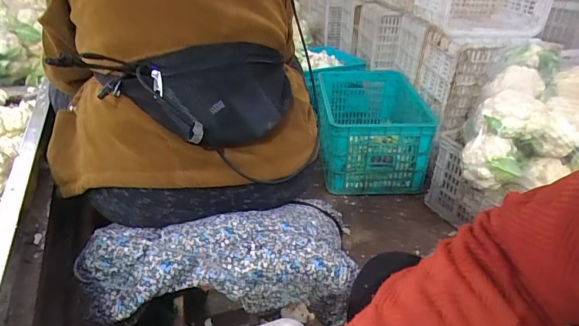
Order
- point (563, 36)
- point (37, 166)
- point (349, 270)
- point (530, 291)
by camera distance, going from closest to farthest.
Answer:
point (530, 291)
point (349, 270)
point (37, 166)
point (563, 36)

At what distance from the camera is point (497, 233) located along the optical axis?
1.035 ft

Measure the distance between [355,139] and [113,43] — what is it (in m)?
0.921

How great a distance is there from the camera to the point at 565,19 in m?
2.137

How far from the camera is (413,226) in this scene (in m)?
1.245

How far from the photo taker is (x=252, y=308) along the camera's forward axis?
2.556ft

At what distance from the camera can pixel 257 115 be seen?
596mm

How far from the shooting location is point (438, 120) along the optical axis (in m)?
1.296

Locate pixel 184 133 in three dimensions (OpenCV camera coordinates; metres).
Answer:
(-0.155, -0.043, 0.581)

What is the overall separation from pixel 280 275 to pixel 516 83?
2.744 ft

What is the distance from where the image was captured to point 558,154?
3.287 feet

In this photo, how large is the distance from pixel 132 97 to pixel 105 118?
6.5cm

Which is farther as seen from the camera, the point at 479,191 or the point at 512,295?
the point at 479,191

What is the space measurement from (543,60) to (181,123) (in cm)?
102.7

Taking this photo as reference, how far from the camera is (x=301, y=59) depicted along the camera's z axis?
1.722 metres

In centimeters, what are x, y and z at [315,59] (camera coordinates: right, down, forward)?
(13.7, -55.5, 210.3)

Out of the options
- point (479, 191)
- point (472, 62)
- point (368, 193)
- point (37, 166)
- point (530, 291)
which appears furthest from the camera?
point (368, 193)

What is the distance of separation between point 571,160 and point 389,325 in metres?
0.964

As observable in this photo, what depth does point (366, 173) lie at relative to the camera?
1.381 metres

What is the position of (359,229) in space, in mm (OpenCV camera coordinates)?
(217, 204, 1215)

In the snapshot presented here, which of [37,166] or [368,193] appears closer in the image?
[37,166]

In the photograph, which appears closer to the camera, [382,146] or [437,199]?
[437,199]

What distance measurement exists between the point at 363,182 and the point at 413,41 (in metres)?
0.606
